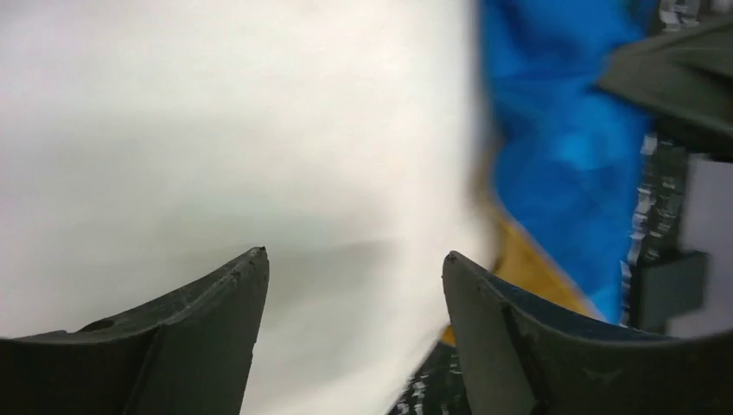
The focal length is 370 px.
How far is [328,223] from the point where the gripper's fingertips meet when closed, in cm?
2.3

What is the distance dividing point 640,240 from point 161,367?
2.328 feet

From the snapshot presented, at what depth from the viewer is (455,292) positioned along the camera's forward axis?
12.7 centimetres

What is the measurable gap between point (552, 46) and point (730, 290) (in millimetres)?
713

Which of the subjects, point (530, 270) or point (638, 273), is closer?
point (530, 270)

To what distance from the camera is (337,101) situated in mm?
156

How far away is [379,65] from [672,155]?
65.3 cm

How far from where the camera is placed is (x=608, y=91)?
0.161m

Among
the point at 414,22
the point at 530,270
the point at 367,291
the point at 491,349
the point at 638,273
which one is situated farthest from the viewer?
the point at 638,273

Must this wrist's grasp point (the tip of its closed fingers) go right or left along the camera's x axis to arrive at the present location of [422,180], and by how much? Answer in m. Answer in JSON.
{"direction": "right", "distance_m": 0.032}

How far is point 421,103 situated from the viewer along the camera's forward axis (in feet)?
0.548

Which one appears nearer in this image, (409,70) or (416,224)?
(409,70)

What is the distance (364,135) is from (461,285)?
0.255 feet

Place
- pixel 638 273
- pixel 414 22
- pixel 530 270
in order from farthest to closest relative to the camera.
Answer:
pixel 638 273 > pixel 530 270 > pixel 414 22

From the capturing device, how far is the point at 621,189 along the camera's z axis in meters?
0.182

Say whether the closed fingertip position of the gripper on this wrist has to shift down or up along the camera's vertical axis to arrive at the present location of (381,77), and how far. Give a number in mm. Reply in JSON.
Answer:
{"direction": "up", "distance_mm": 73}

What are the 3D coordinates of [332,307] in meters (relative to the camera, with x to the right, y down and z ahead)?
(-0.013, 0.044, 0.172)

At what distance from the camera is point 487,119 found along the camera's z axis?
189mm

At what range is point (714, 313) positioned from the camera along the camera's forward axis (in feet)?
2.045

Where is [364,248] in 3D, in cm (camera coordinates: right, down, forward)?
(0.2, 1.7, 17.3)

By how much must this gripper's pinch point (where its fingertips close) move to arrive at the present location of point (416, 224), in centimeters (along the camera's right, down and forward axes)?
(3.0, -1.1, 3.7)

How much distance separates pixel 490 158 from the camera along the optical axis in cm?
20.0

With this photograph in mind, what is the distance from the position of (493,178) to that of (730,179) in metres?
0.667

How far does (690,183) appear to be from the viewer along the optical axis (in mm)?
611

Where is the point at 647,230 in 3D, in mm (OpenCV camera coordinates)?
(462, 31, 591)

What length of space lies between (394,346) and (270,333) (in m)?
0.075

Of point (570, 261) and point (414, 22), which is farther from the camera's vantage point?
point (570, 261)
